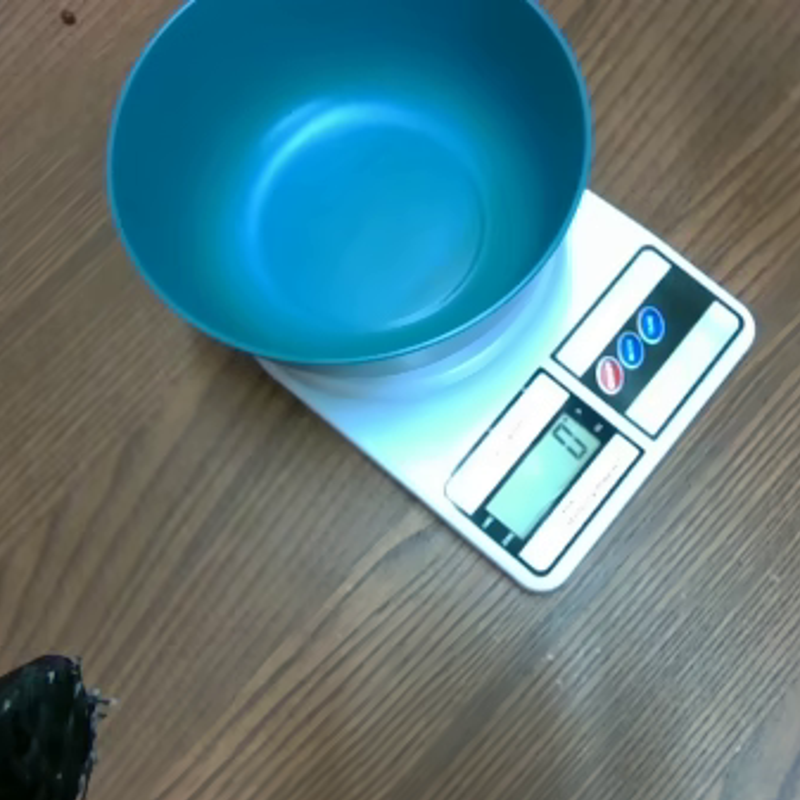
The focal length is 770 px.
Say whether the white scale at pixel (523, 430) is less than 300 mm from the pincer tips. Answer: yes
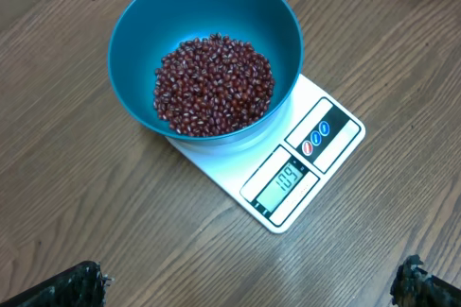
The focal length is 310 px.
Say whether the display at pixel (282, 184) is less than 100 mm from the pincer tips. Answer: no
